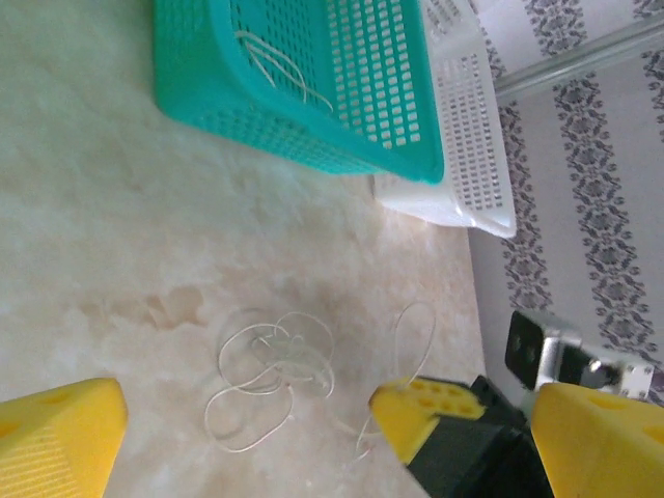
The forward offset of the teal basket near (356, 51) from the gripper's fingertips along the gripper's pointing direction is 40 centimetres.
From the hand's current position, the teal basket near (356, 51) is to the right.
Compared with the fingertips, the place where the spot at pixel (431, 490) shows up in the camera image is lower.
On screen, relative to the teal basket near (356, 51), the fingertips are lower.
